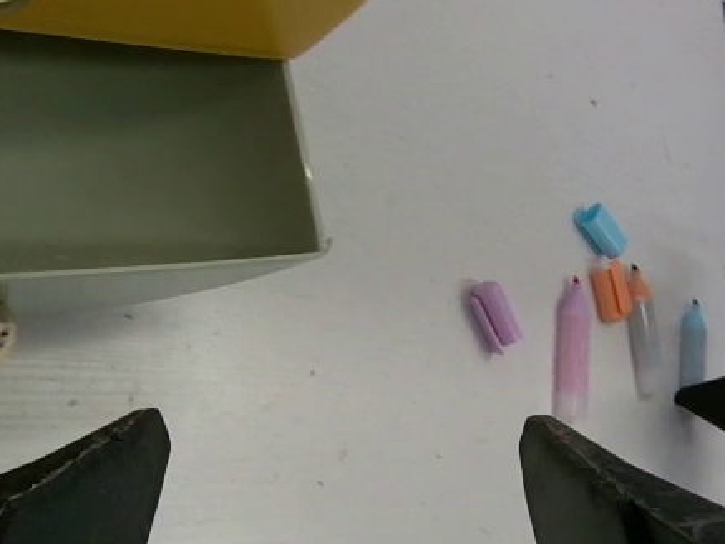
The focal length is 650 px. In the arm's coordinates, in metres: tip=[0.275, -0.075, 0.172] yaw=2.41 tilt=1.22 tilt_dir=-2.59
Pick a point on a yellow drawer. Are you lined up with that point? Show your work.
Yellow drawer: pixel (264, 4)
Spot straight below the gripper: (121, 463)
Offset right in the image ≈ -0.013 m, ignoring height (the point only appears right of the landing spot because of the viewpoint)
Offset up in the image ≈ 0.125 m
Image right, in the arm's axes = (cos(yaw), sin(yaw)) = (cos(2.41), sin(2.41)) = (-0.744, 0.668)
Image up, in the arm's axes = (-sin(yaw), cos(yaw)) = (-0.668, -0.744)
Move = offset right × image right + offset up × image up = -0.013 × (-0.744, 0.668) + 0.125 × (-0.668, -0.744) = (-0.074, -0.102) m
Target = tip + move = (0.275, -0.075) + (-0.074, -0.102) = (0.201, -0.177) m
Length of the move = √((-0.074)² + (-0.102)²) = 0.126 m
Lined up (within 0.02 m)? 0.126 ≥ 0.02, so no
